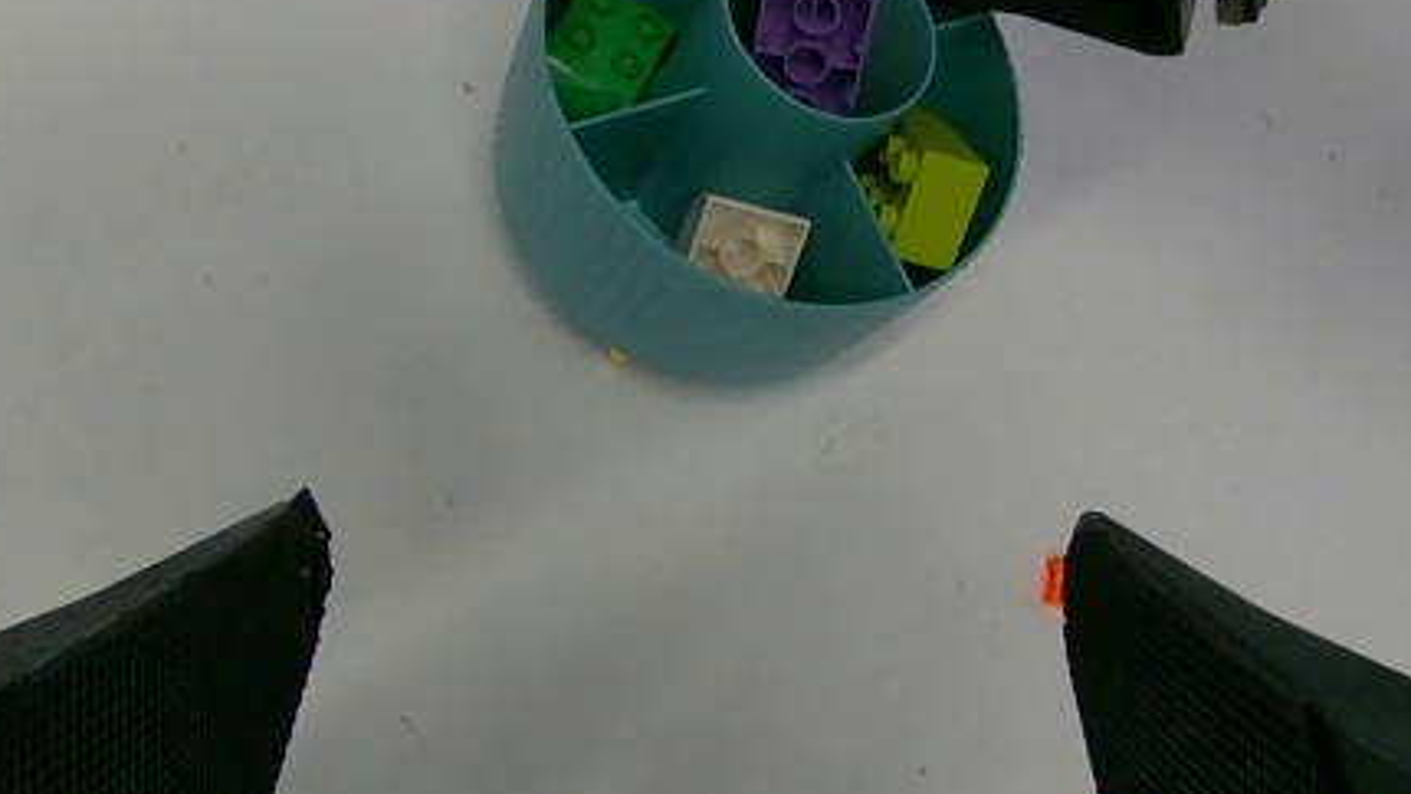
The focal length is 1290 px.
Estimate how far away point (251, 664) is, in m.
0.128
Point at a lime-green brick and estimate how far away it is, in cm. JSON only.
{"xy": [923, 182], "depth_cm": 35.0}
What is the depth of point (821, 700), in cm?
40.5
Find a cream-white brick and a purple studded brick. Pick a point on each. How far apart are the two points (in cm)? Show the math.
Cream-white brick: at (749, 244), depth ≈ 37.1 cm
Purple studded brick: at (825, 24), depth ≈ 35.2 cm
Difference in the image plane ≈ 6.2 cm
Depth difference = 37.1 − 35.2 = 1.9 cm
Total distance = √(difference in the image plane² + depth difference²) = √(6.2² + 1.9²) = 6.5 cm
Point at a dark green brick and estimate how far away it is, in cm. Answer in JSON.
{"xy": [611, 44], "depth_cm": 39.1}
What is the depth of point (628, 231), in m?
0.331
